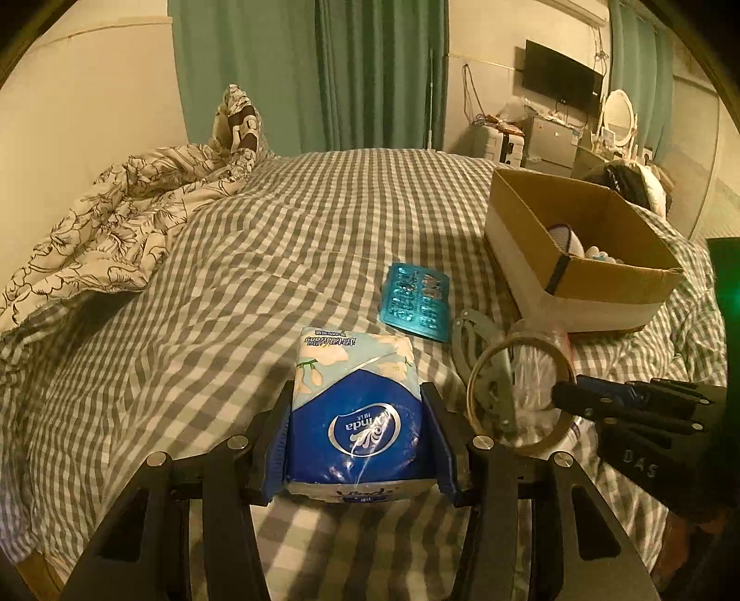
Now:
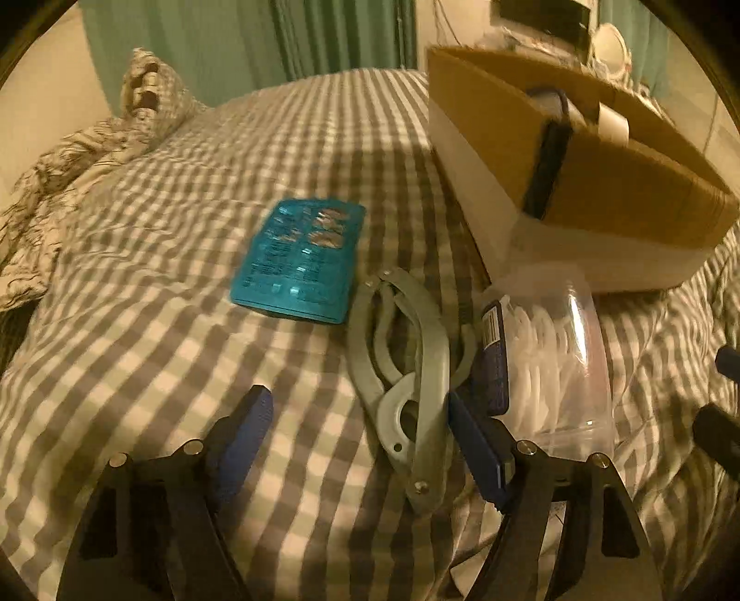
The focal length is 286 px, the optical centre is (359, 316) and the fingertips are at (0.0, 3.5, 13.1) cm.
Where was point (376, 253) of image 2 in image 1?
[459, 305]
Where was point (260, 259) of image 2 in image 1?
[396, 299]
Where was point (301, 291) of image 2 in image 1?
[423, 321]
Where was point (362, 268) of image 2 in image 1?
[453, 313]
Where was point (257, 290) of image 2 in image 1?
[398, 317]
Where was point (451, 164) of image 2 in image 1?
[501, 251]
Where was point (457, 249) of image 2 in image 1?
[502, 309]
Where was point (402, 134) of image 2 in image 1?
[463, 224]
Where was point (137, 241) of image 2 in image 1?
[286, 268]
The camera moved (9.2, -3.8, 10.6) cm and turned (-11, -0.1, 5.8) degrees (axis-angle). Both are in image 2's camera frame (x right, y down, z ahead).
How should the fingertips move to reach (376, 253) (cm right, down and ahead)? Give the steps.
Same point in image 1: (459, 305)
Lens distortion: too large to triangulate
Estimated depth ≈ 17.6 cm
Right of the camera = (x − centre x) × depth ÷ focal length = (376 − 359) × 17.6 ÷ 286 = 1.0 cm
Down from the camera = (y − centre y) × depth ÷ focal length = (253 − 316) × 17.6 ÷ 286 = -3.9 cm
From the fingertips = (right, down, depth) − fingertips = (1.0, -3.9, 17.6) − (0.0, 3.5, 13.1) = (1.0, -7.4, 4.5) cm
Is that point where the fingertips would close? no
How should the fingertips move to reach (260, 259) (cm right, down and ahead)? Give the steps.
Same point in image 1: (396, 299)
Lens distortion: small
Without the rotation = (396, 299) rotated by (11, 0.1, -5.8) degrees = (393, 239)
Shift in x = 393 − 260 = 133 px
Pixels from centre = 393 − 359 = 34 px
Depth = (focal length × move right − pixels from centre × move ahead) ÷ shift = (286 × 9.2 − 34 × 10.6) ÷ 133 = (2631.2 − 360.4) ÷ 133 = 2270.8 ÷ 133 = 17.1 cm
Right of the camera ≈ -6.2 cm
Down from the camera ≈ -3.6 cm
From the fingertips = (right, down, depth) − fingertips = (-6.2, -3.6, 17.1) − (0.0, 3.5, 13.1) = (-6.2, -7.1, 4.0) cm
Is that point where the fingertips would close? no
